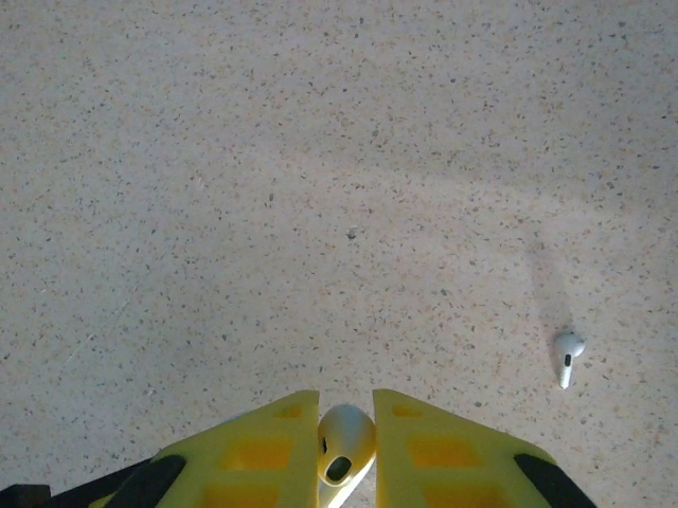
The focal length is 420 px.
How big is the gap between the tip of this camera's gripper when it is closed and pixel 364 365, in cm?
18.9

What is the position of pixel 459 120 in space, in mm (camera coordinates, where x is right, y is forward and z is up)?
(80, 278, 93)

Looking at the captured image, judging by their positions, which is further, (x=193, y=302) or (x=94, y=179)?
(x=94, y=179)

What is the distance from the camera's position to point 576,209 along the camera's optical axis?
262mm

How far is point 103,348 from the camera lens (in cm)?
31.1

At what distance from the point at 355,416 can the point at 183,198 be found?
259mm

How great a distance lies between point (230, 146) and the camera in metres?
0.30

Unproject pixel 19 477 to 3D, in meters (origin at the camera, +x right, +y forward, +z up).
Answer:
(-0.246, 0.315, -0.168)

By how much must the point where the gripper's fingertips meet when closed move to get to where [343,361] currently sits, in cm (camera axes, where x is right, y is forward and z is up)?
(0.1, 18.7, -3.5)

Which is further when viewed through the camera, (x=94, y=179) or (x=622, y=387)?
(x=94, y=179)

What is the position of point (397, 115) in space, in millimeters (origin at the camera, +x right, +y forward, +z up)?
(39, 286, 98)

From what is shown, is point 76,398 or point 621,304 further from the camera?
point 76,398

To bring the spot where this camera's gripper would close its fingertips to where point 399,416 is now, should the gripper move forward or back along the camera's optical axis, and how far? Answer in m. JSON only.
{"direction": "back", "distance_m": 0.017}

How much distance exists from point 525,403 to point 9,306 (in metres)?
0.39

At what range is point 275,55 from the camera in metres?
0.30

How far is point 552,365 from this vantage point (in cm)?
25.8

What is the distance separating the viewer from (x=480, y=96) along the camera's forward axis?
0.909ft

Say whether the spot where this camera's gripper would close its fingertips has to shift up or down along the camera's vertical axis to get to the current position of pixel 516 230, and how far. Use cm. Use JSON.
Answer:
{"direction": "up", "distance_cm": 5.3}

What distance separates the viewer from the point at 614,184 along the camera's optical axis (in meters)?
0.26

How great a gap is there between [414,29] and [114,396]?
13.54 inches

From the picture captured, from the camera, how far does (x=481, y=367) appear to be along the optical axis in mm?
265

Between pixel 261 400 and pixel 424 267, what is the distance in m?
0.14

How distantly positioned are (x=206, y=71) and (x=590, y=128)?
0.898 feet

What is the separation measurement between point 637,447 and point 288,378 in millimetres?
220

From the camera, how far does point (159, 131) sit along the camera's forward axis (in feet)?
1.04
